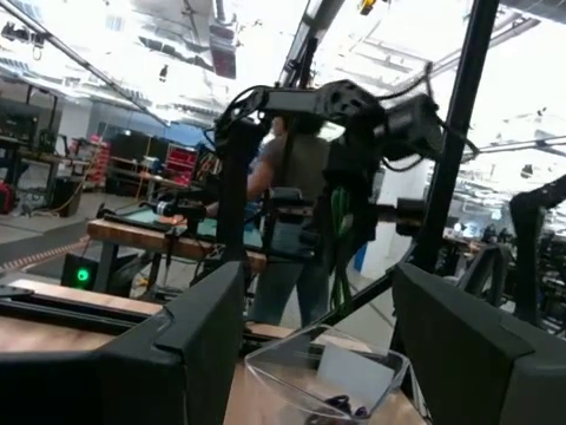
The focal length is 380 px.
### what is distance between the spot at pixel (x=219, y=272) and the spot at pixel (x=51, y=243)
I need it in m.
4.56 meters

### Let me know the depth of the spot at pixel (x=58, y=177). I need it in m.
5.12 meters

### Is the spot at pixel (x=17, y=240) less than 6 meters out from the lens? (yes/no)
yes

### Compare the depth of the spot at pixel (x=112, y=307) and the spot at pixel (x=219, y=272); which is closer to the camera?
the spot at pixel (x=219, y=272)

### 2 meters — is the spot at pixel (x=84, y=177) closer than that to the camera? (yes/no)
no

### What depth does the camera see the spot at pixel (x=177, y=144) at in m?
5.31 meters

